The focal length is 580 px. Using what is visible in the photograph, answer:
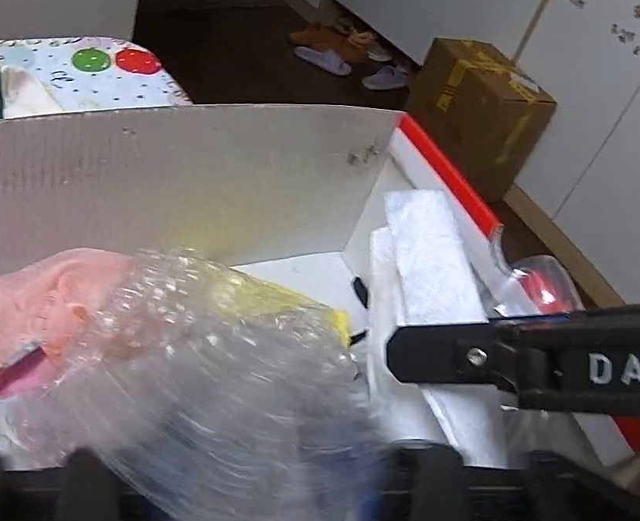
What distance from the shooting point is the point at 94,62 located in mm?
422

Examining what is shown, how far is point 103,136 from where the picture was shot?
220 millimetres

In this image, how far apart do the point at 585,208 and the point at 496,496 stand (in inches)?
67.95

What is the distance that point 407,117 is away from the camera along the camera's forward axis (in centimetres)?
28.5

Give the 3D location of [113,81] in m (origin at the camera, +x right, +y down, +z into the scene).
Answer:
(-0.155, -0.138, 0.411)

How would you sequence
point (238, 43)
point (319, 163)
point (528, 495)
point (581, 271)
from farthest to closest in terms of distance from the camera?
point (238, 43) > point (581, 271) > point (319, 163) > point (528, 495)

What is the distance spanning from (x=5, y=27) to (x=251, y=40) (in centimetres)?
126.6

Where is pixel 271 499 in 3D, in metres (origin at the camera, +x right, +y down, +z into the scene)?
(-0.009, 0.045, 0.104)

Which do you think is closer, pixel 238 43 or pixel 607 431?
pixel 607 431

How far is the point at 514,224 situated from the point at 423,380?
5.627 ft

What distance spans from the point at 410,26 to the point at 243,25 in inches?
26.87

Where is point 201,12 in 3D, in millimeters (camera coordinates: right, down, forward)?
(-467, -1012, 2189)

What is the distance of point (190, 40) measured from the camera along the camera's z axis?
6.524ft

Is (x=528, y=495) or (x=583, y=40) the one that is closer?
(x=528, y=495)

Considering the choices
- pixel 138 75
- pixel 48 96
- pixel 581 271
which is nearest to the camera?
pixel 48 96

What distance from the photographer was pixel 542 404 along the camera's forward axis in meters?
0.12

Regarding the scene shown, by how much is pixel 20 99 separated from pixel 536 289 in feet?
1.05

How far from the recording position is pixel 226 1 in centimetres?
232.3

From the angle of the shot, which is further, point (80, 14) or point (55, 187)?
point (80, 14)

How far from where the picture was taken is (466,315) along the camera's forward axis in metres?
0.17

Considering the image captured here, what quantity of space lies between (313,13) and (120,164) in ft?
7.89

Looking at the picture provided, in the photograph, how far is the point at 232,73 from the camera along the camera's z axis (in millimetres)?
1900

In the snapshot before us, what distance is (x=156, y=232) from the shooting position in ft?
0.89
